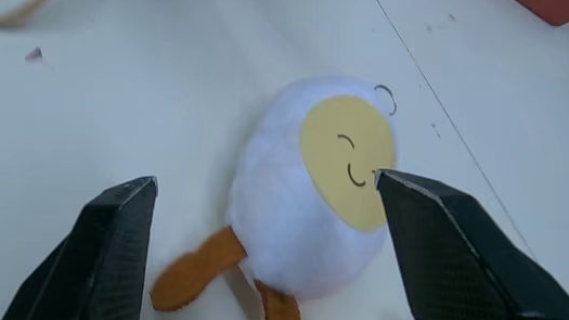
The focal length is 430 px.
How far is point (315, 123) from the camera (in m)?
0.147
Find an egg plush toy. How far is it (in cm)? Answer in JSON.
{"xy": [314, 197], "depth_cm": 13.6}
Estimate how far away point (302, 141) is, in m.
0.142
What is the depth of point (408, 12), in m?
0.301
